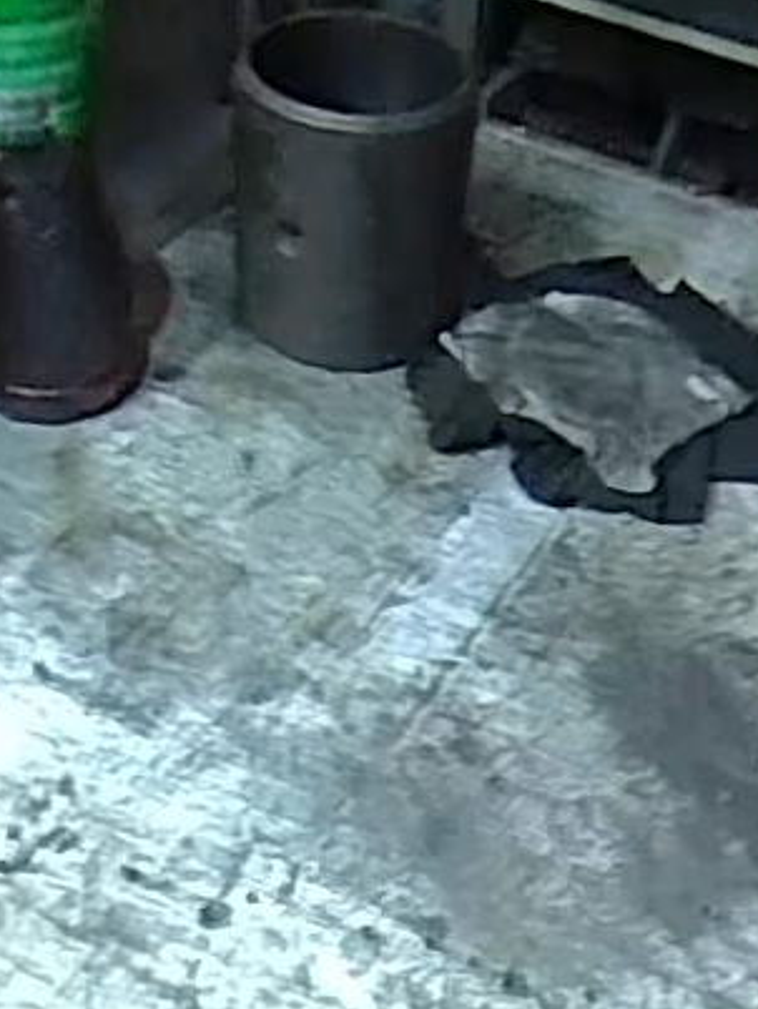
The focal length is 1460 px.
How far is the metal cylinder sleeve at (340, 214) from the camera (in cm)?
70.2
